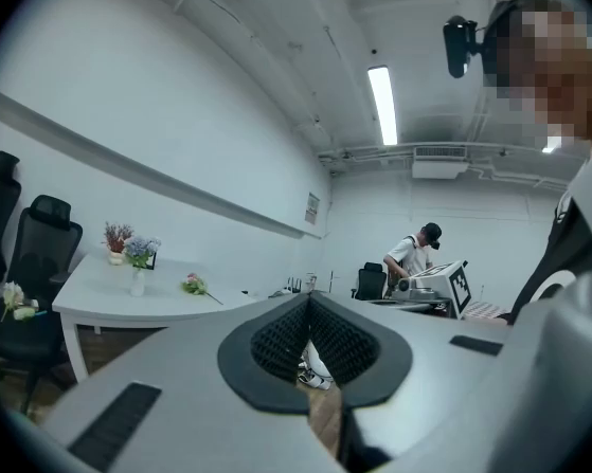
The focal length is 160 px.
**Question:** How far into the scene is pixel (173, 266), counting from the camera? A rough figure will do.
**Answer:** 1.2 metres

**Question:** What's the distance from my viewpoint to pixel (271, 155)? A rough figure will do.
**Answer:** 2.0 metres

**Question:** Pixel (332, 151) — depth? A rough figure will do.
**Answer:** 2.7 metres

